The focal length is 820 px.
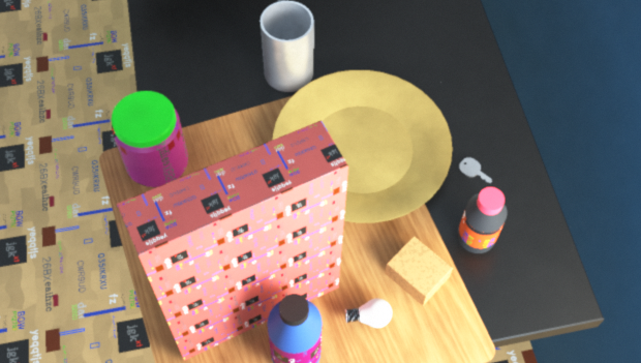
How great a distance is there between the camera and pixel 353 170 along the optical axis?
107.3 cm

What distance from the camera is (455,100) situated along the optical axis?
1.135 m

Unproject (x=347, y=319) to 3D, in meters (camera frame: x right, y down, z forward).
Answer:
(0.032, 0.160, 0.958)

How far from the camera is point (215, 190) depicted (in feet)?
2.383

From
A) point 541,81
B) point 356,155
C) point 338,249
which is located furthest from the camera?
point 541,81

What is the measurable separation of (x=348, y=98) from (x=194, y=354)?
401 millimetres

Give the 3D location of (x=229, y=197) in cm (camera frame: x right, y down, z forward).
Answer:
(-8.0, 1.4, 72.3)

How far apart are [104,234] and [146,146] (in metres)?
1.074

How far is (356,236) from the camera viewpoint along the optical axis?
103.1 cm

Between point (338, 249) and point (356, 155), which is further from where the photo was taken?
point (356, 155)

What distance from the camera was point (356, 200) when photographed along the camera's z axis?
1.047 metres

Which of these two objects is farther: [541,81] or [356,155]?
[541,81]

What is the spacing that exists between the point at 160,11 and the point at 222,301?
1.720 feet

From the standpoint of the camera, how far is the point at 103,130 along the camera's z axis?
213.3cm

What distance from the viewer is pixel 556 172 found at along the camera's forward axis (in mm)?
1547

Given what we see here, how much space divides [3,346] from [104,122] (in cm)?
61.3

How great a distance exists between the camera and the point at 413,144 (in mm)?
1094

